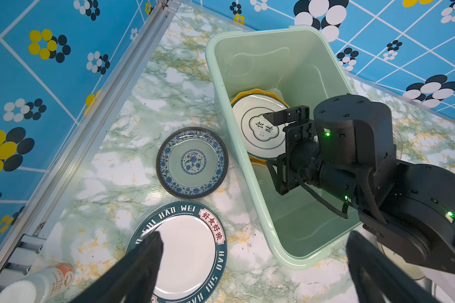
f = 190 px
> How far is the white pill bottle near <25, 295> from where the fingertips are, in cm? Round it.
Approx. 35cm.
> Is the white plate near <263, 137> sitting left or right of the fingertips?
Right.
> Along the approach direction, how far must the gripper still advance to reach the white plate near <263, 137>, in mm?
Approx. 367mm.
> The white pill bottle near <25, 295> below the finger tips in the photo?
Yes.
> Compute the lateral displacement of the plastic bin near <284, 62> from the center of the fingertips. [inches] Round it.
Right: 3in.
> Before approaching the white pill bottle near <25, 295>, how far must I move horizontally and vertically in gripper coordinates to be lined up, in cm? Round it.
Left: 29cm, then down: 19cm.
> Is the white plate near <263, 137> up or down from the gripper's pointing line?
Down.
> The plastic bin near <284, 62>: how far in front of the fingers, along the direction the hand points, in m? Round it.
Approx. 0.41m.
